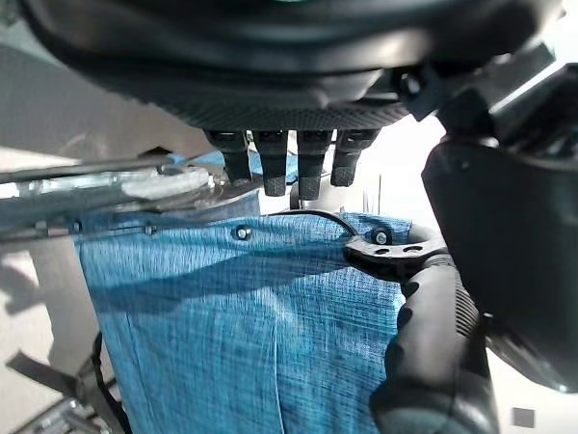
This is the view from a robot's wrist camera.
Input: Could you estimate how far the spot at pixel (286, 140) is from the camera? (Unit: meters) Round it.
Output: about 0.14 meters
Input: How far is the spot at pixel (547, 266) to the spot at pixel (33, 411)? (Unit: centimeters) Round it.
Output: about 90 centimeters
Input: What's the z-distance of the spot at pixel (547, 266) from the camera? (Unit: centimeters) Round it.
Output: about 6 centimeters
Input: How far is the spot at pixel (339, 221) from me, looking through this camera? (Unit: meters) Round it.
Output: about 0.24 meters
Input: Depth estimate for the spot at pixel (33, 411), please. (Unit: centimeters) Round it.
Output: about 61 centimeters
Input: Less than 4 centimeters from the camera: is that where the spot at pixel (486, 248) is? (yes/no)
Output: no
